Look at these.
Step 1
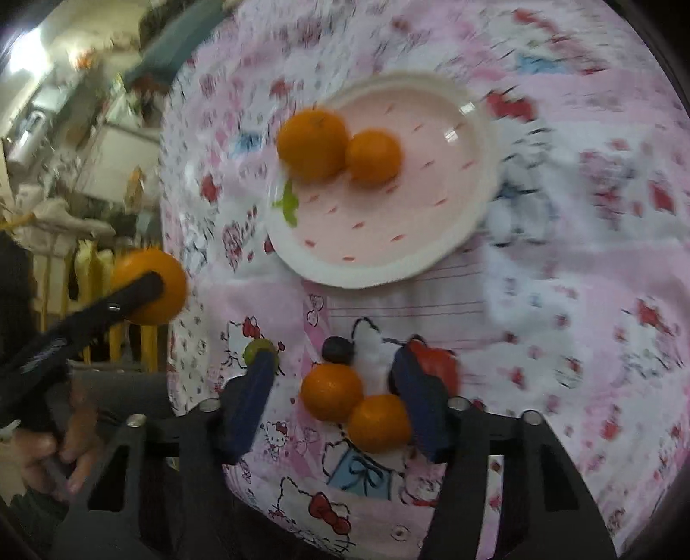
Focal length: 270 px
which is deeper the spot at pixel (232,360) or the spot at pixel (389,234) The spot at pixel (232,360) is farther.
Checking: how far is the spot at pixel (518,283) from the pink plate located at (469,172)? ~7.9 centimetres
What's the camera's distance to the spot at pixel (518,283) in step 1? Roughly 13.0 centimetres.
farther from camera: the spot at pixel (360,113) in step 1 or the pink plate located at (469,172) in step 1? The spot at pixel (360,113) in step 1 is further away.
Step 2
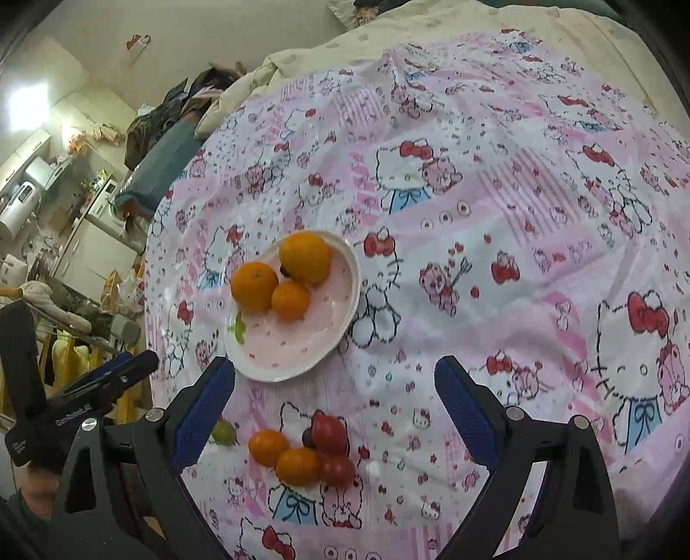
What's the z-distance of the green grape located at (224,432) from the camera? Depth: 26.1 centimetres.
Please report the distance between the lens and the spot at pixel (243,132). I'd say 59.2 centimetres.
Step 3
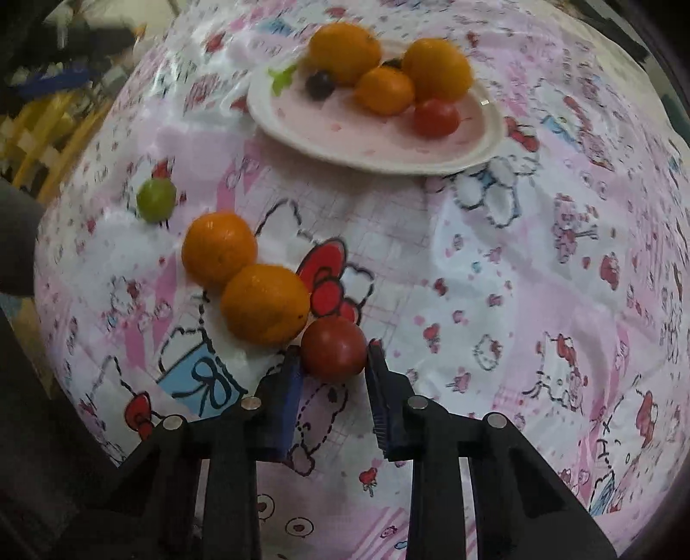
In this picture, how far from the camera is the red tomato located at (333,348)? Close to 10.5 centimetres.
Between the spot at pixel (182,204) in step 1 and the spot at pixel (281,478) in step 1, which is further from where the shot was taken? Farther: the spot at pixel (182,204) in step 1
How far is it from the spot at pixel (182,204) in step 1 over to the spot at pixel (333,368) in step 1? Around 31.8 centimetres.
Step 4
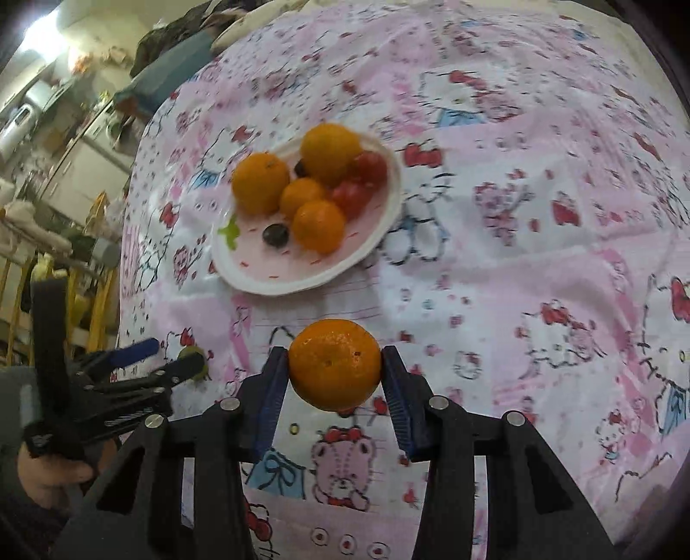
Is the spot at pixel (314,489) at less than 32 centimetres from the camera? Yes
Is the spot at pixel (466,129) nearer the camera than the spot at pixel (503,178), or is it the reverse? The spot at pixel (503,178), I think.
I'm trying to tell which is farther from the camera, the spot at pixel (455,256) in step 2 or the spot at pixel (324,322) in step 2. The spot at pixel (324,322) in step 2 is deeper.
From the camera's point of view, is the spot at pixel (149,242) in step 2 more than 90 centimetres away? No
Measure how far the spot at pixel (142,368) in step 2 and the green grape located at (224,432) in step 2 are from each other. 15.1 centimetres or so.
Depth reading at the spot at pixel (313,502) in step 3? About 10.4 centimetres.
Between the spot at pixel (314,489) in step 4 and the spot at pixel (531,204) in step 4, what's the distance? Best guess: 26.6 centimetres.
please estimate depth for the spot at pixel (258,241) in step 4 The spot at pixel (258,241) in step 4 sits about 25.9 centimetres away.
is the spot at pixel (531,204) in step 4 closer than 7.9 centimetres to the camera No
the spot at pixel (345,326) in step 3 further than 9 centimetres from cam Yes
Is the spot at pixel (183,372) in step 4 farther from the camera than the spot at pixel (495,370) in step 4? Yes
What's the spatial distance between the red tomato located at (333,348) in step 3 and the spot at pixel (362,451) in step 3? 5.9 centimetres
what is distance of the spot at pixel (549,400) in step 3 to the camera About 11.4 centimetres.
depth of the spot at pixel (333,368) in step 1 Looks like 17.1 centimetres.
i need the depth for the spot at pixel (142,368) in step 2 The spot at pixel (142,368) in step 2 sits about 15.8 centimetres away.
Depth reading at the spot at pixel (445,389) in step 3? Its depth is about 12.3 centimetres.
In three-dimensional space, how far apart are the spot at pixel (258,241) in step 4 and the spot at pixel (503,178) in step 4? Around 23.4 centimetres, point to point.
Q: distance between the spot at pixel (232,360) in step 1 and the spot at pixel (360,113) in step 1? It's about 26.8 centimetres.
